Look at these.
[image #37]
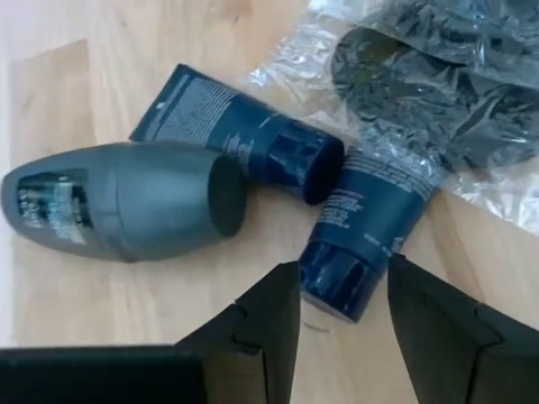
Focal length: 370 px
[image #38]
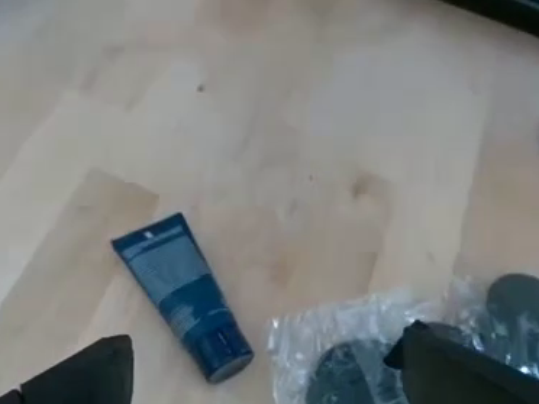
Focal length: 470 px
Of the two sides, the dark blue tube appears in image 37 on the right.
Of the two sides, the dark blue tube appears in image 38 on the left.
